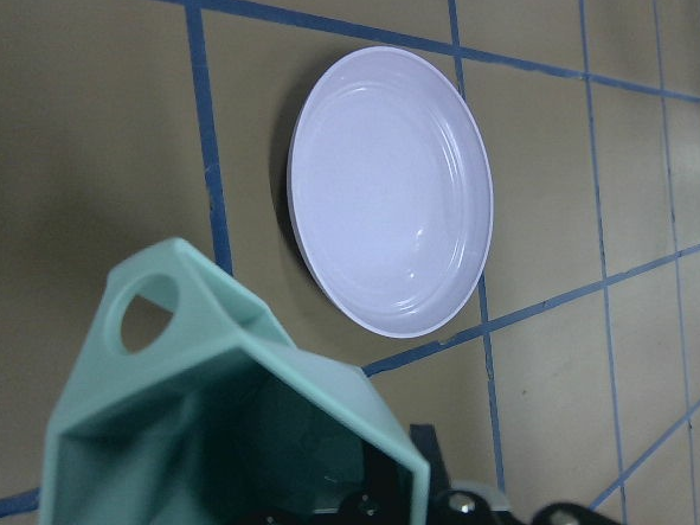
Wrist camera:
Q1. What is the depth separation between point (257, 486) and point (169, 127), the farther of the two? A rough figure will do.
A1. Approx. 0.09 m.

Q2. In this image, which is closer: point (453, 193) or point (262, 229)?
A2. Point (262, 229).

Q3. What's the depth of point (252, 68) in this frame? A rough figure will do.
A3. Approx. 0.33 m.

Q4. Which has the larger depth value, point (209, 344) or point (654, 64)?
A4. Point (654, 64).

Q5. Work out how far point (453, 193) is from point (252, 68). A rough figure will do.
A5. Approx. 0.19 m.

